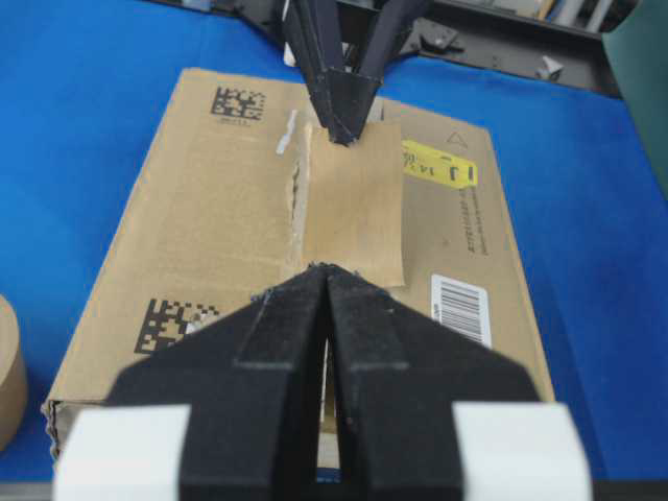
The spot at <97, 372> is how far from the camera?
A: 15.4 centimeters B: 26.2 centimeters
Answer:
B
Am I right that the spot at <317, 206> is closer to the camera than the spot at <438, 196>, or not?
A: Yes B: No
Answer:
A
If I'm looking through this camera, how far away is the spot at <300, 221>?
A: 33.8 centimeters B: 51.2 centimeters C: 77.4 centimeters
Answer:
A
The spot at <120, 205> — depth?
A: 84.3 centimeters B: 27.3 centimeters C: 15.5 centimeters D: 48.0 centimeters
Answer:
D
